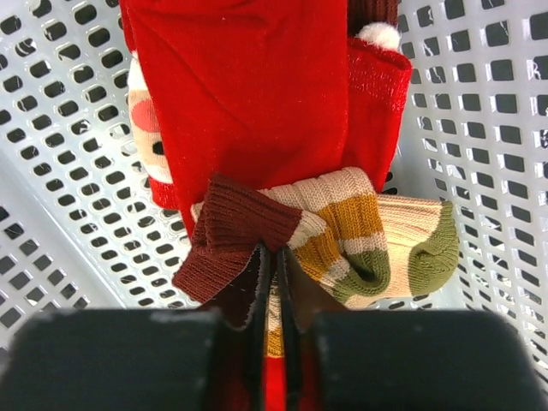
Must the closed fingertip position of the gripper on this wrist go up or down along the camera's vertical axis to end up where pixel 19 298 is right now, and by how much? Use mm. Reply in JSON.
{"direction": "down", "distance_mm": 24}

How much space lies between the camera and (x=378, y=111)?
0.12m

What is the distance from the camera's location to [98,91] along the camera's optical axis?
0.15m

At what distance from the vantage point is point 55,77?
152 millimetres

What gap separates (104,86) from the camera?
0.15 m

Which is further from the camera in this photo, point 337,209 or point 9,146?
point 9,146

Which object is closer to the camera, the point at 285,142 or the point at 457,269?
the point at 285,142

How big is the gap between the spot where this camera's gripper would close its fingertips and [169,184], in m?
0.06

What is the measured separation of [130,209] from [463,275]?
0.18 metres

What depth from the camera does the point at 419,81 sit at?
137 mm

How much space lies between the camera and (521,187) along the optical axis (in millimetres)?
113

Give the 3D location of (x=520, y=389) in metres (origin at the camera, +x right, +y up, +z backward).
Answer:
(0.022, -0.016, -0.030)

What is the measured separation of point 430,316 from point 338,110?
0.325ft

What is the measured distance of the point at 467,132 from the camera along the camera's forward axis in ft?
0.41

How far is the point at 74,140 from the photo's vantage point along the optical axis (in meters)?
0.17

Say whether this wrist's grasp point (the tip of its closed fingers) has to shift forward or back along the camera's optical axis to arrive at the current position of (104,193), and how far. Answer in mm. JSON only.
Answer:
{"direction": "forward", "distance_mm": 28}

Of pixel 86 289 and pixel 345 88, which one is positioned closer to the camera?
pixel 345 88

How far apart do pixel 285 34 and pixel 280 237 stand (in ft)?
0.24

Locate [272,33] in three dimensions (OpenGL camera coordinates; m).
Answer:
(-0.002, 0.058, -0.110)

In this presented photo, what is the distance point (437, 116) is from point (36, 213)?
0.20 metres

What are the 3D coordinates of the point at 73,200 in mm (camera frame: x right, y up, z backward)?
(-110, 5, -179)

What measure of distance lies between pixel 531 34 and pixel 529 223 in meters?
0.06

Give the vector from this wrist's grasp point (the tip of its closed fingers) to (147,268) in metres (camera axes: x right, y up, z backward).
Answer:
(-0.075, -0.016, -0.049)

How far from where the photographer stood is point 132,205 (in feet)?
0.59

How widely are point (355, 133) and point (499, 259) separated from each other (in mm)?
86

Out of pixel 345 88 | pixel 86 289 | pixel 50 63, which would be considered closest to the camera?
pixel 345 88

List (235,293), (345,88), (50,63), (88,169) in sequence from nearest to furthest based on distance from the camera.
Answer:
(235,293) < (345,88) < (50,63) < (88,169)
